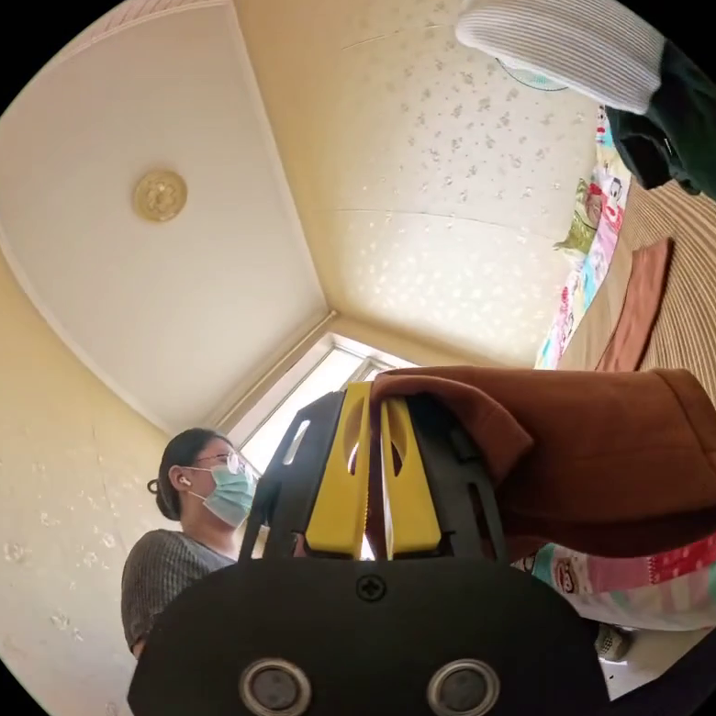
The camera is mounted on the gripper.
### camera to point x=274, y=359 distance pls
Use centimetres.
About 327.4 centimetres.

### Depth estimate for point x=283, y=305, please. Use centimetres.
About 295.7 centimetres.

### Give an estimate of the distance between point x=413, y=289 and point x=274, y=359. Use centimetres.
About 193.6 centimetres.

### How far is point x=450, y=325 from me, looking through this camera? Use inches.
About 99.0 inches.

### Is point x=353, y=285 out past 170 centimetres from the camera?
Yes.

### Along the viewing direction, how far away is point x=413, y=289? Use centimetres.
About 248.1 centimetres.

